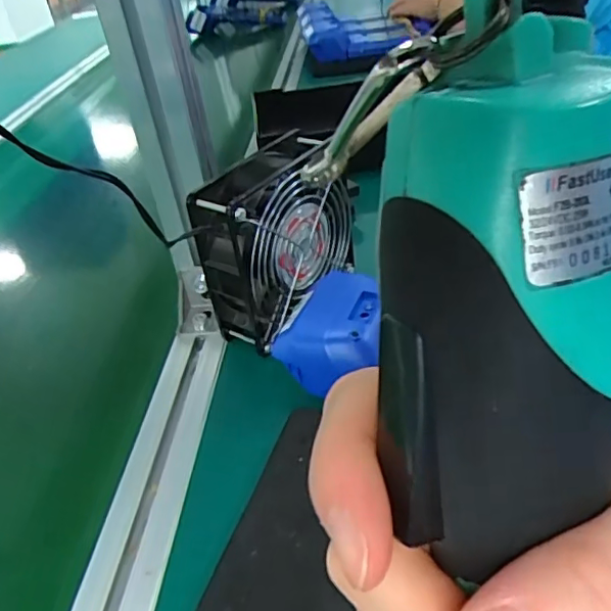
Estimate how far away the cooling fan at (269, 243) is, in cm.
41.7
